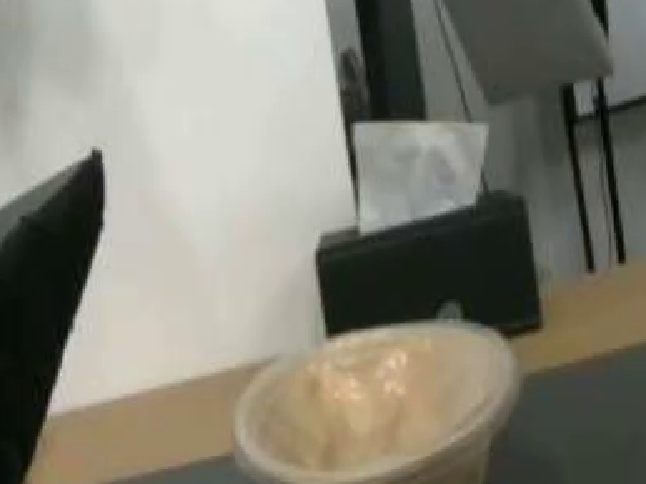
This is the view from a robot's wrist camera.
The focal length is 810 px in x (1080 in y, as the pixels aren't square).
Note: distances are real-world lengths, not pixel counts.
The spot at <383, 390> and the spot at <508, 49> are 68.3 inches apart.
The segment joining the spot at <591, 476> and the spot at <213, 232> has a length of 22.7 inches.
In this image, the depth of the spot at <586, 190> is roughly 118.6 inches.
